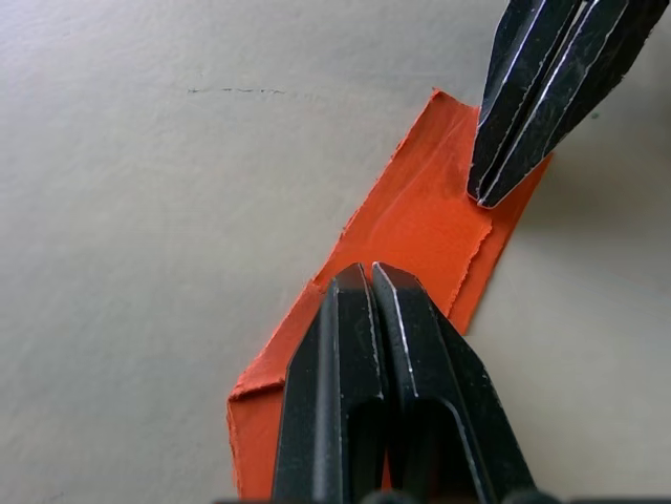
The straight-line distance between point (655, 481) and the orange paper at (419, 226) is 8 centimetres.
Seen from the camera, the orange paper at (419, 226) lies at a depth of 11 centimetres.
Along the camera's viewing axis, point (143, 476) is 9 centimetres out.
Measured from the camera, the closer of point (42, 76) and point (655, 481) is point (655, 481).
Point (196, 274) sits 11 centimetres from the camera.
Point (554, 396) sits 10 centimetres from the camera.
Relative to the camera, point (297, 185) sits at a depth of 12 centimetres.
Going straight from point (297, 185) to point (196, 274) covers 4 centimetres.
